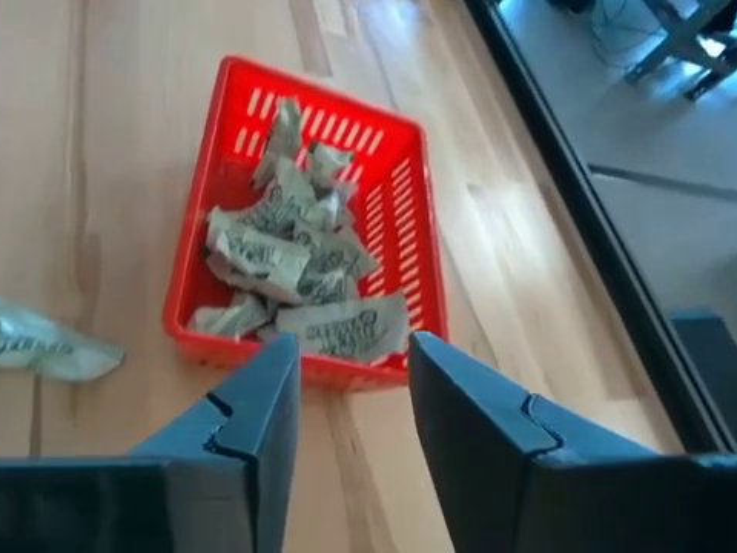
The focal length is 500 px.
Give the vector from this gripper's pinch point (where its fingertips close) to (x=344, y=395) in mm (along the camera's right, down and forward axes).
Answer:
(-11, 39, 131)

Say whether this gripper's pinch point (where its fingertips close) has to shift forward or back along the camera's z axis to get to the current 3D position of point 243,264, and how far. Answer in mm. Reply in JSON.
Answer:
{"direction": "forward", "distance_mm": 109}

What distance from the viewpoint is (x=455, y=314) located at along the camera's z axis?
0.985ft

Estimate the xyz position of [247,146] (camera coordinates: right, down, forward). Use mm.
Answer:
(-68, -72, 273)

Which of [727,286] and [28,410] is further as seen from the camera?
[727,286]

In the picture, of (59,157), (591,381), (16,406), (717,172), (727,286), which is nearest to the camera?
(16,406)

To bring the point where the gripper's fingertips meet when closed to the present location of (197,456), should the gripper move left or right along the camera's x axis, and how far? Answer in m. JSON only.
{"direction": "left", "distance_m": 0.019}

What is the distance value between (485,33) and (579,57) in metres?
2.708

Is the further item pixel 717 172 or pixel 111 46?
pixel 717 172

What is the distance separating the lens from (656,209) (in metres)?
2.330

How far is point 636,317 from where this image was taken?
0.364m

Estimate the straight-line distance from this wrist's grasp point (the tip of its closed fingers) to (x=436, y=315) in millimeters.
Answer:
111

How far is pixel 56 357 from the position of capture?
177mm

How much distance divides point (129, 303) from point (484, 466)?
7.29 inches

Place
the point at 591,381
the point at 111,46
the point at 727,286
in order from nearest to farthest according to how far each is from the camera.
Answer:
1. the point at 111,46
2. the point at 591,381
3. the point at 727,286

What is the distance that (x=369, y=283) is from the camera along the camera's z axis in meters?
0.267

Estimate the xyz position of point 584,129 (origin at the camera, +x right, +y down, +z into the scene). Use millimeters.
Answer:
(991, -681, 2416)

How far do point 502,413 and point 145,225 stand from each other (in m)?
0.210

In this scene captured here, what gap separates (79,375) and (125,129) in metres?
0.141

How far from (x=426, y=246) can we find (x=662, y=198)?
255.5 cm

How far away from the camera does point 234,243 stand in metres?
0.226

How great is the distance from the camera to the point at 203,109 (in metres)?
0.287

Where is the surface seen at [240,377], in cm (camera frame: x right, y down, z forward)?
(-2.1, 1.6, 8.0)

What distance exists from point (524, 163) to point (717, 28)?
132.48 inches

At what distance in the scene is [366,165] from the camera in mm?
290

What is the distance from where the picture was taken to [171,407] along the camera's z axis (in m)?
0.200

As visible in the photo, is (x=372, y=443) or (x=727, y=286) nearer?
(x=372, y=443)
